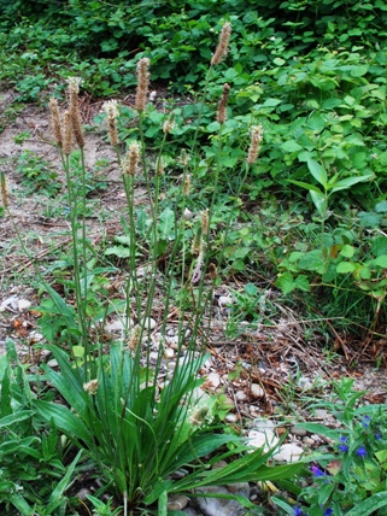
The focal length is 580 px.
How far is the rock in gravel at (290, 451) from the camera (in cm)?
194.1
